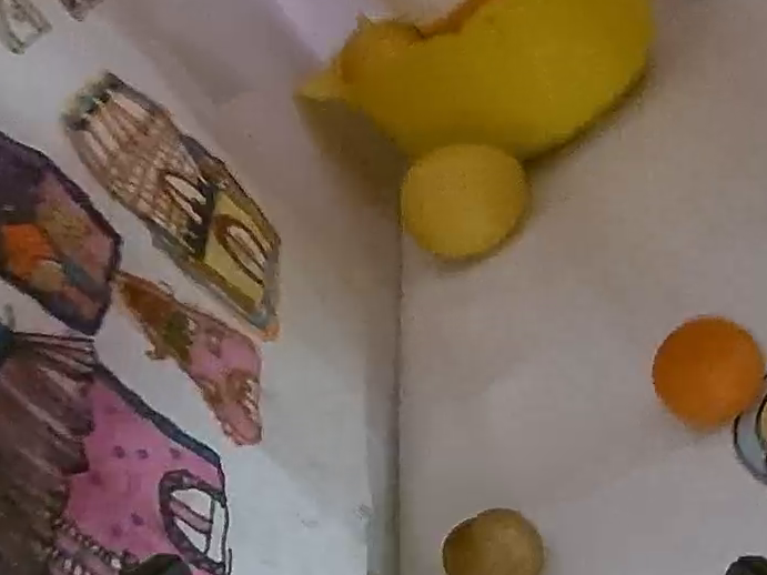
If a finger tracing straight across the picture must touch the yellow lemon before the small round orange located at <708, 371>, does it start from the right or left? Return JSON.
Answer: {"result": "left"}
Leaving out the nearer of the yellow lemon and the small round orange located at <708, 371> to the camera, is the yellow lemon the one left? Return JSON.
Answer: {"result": "yes"}
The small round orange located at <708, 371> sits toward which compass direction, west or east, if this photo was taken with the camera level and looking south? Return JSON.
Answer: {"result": "west"}
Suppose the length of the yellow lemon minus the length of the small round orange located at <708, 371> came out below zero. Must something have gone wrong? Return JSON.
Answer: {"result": "yes"}
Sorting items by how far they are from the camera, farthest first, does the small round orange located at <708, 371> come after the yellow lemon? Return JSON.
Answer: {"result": "yes"}
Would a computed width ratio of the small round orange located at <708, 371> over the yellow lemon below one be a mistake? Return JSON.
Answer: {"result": "no"}
